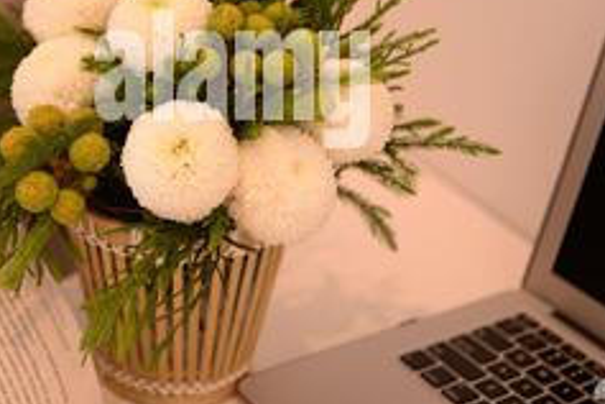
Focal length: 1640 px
How far is the woven gold vase seen at (x=182, y=320) from me, looking through this camera (inches)? A rough figure will do. Say it as you would aloud. Answer: Thirty-four inches.
Is it more than 20 inches from the camera to the spot at pixel (x=77, y=108)? Answer yes or no. Answer: Yes.
How far is the woven gold vase seen at (x=182, y=320) from the spot at pixel (x=1, y=297) (inches)? A rough figure will do. Say it as you would aloud. Answer: Four inches.
In the actual world, the spot at pixel (x=565, y=3) is how far from the spot at pixel (x=77, y=108) (inches)? A rough figure will do. Say it as you would aloud. Answer: Seventeen inches.
